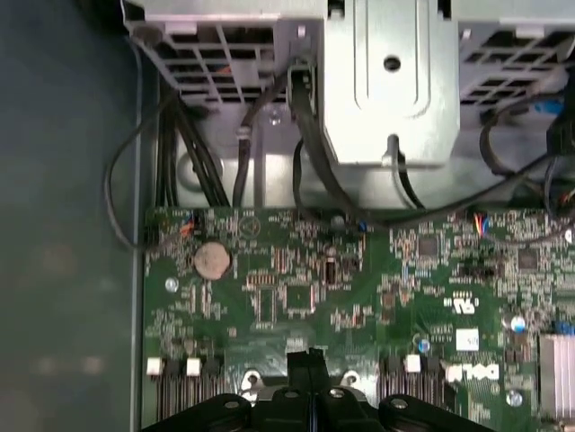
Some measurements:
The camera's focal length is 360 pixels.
Does the white label at 465,337 fit in 1 in of space side to side?
=> Yes
the depth at the motherboard at 440,314? A rough figure will do.
=> 8 in
